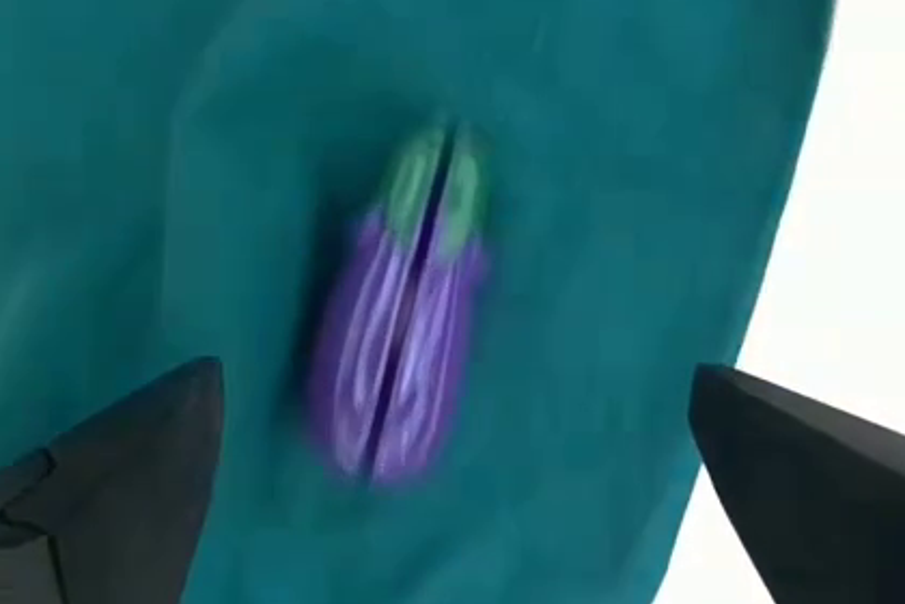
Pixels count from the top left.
In the gripper frame, the vertical correction needed to align with the green cap at pixel column 410, row 188 is 1 in up.
The distance between the lens and the green cap at pixel column 410, row 188 is 6 in.
